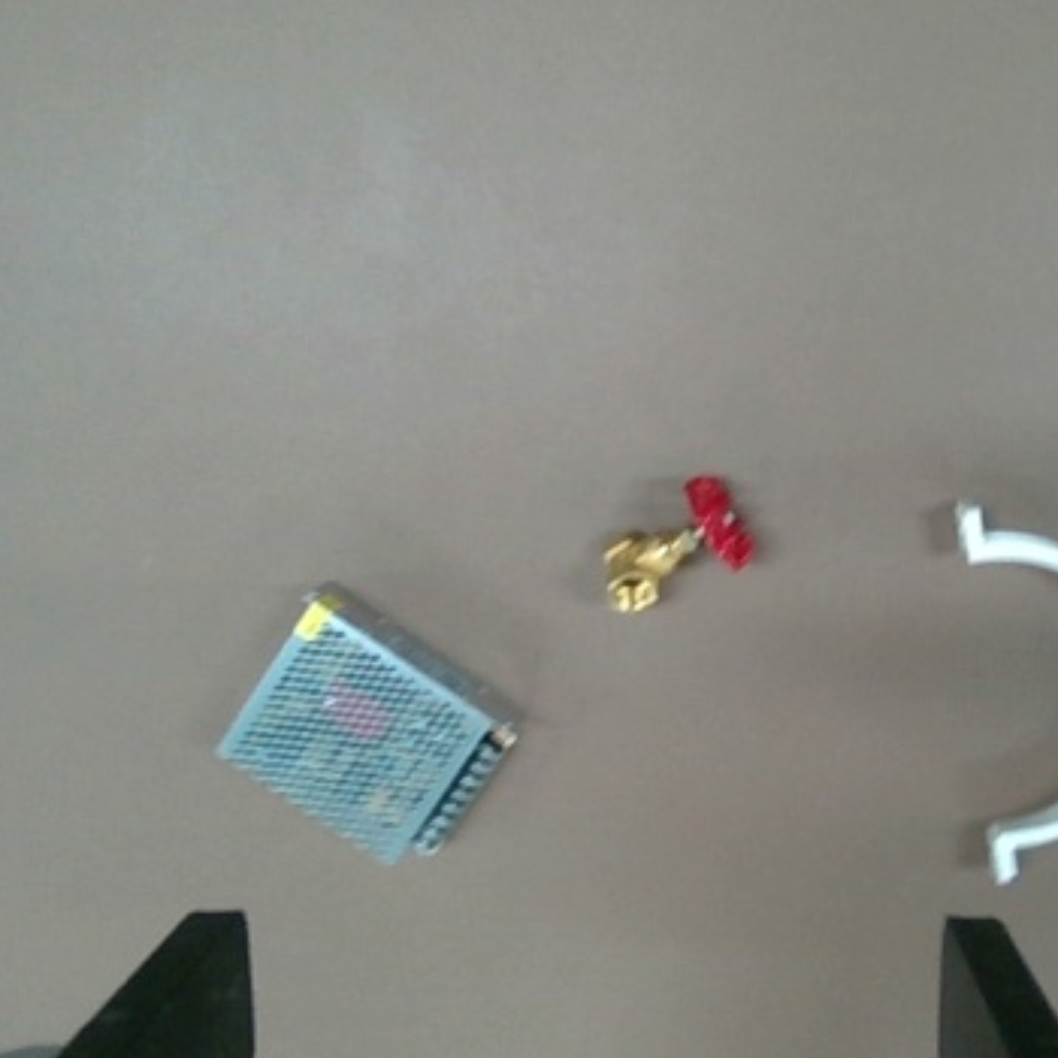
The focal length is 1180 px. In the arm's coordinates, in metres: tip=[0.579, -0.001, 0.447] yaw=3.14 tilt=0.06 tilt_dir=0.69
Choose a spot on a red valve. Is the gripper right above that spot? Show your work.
Red valve: at (714, 518)
Where the gripper would land: (688, 556)
Offset right in the picture: about 0.013 m
Offset up in the picture: about 0.020 m
Picture right, in the arm's axes = (cos(yaw), sin(yaw)) = (cos(3.14), sin(3.14)) = (-1.000, 0.002)
Picture up, in the arm's axes = (-sin(yaw), cos(yaw)) = (-0.002, -1.000)
Move = offset right * picture right + offset up * picture up = 0.013 * (-1.000, 0.002) + 0.020 * (-0.002, -1.000) = (-0.013, -0.020) m
Goal = tip + move = (0.579, -0.001) + (-0.013, -0.020) = (0.566, -0.021) m
Distance to move = sqrt((-0.013)^2 + (-0.020)^2) = 0.024 m
Lined up (within 0.02 m)? 0.024 >= 0.02, so no
